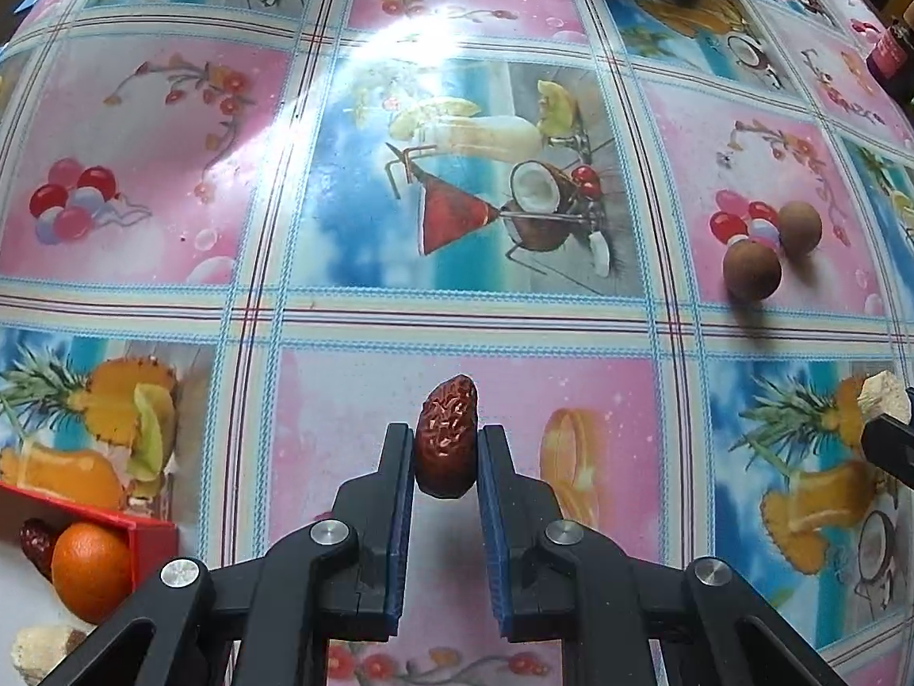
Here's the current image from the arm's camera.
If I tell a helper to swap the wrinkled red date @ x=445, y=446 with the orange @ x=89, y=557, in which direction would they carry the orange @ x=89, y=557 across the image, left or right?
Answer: right
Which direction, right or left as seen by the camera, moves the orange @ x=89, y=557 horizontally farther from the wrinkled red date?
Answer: left
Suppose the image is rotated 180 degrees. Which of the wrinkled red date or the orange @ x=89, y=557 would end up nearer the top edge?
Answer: the orange
